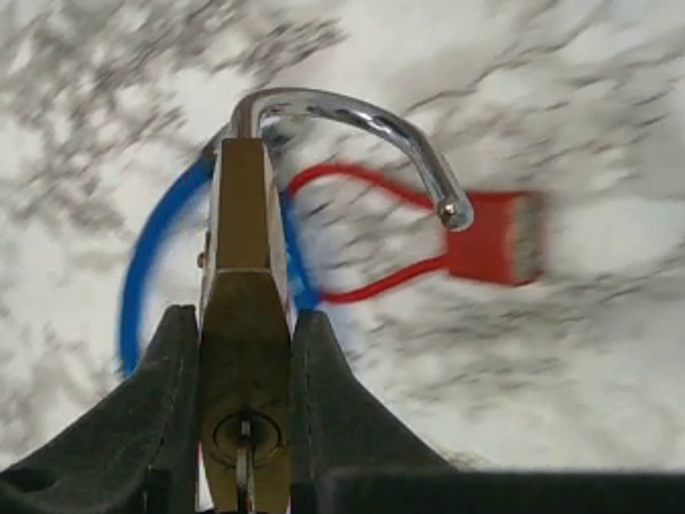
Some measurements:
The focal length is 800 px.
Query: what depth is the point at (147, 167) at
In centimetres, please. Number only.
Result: 45.7
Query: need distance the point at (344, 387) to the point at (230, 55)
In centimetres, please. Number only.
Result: 32.1
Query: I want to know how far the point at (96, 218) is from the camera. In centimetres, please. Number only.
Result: 50.3
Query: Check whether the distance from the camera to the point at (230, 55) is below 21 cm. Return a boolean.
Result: false
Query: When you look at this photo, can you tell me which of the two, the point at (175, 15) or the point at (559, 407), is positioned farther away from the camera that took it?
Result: point at (175, 15)
